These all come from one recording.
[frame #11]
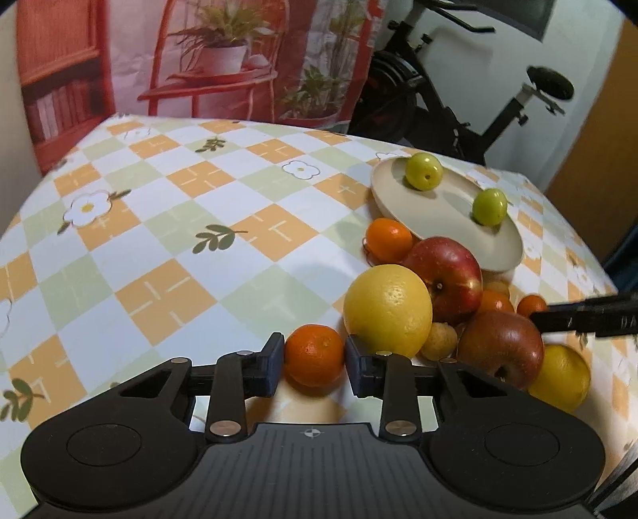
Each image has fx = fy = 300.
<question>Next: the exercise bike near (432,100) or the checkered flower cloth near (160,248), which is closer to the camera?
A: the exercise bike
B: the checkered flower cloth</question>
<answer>B: the checkered flower cloth</answer>
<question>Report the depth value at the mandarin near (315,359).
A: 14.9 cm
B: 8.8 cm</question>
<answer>A: 14.9 cm</answer>
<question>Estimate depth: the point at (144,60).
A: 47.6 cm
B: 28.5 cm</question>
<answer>A: 47.6 cm</answer>
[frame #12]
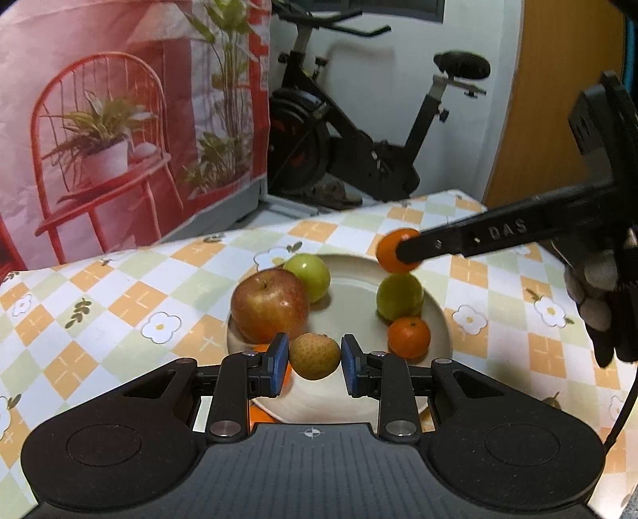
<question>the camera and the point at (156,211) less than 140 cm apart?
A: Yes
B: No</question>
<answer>A: Yes</answer>
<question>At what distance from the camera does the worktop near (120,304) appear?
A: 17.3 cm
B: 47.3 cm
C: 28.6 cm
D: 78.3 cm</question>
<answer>C: 28.6 cm</answer>
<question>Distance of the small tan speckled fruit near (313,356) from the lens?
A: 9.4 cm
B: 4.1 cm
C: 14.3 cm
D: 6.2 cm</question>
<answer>C: 14.3 cm</answer>
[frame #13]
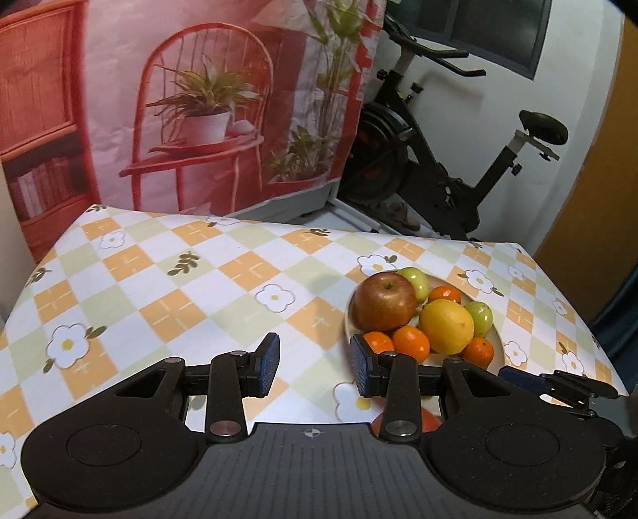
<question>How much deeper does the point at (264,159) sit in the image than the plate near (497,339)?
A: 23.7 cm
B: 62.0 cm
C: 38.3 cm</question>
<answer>B: 62.0 cm</answer>
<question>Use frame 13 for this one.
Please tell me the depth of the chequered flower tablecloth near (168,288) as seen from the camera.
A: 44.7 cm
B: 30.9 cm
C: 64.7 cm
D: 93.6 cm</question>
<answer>B: 30.9 cm</answer>
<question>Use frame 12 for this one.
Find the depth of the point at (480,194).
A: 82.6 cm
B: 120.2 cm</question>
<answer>B: 120.2 cm</answer>
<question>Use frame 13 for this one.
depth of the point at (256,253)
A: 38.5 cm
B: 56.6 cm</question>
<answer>A: 38.5 cm</answer>
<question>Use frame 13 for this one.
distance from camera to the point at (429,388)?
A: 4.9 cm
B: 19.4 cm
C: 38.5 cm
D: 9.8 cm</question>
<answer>D: 9.8 cm</answer>
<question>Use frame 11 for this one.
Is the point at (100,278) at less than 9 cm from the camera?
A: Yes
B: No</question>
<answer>B: No</answer>
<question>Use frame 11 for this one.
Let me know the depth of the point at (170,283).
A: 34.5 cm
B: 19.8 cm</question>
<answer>B: 19.8 cm</answer>
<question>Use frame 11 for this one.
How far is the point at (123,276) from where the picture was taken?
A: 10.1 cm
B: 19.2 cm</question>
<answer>B: 19.2 cm</answer>
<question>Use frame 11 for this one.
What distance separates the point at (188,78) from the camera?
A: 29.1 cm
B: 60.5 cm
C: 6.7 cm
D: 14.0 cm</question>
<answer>B: 60.5 cm</answer>
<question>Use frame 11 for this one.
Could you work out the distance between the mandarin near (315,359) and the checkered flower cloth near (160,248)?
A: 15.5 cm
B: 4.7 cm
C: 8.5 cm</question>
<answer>A: 15.5 cm</answer>
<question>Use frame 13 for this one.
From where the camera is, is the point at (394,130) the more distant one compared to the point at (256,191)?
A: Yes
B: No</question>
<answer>A: Yes</answer>
